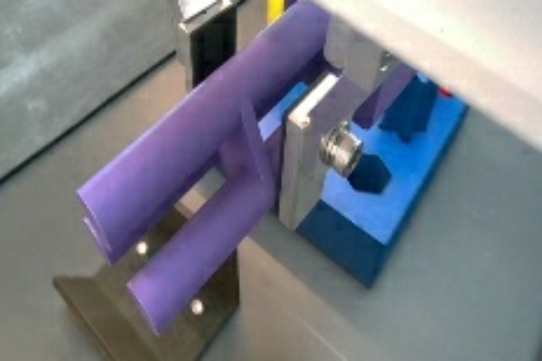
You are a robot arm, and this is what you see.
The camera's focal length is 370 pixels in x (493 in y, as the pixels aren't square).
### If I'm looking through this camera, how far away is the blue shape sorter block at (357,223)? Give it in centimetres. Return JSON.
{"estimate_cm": 30.3}

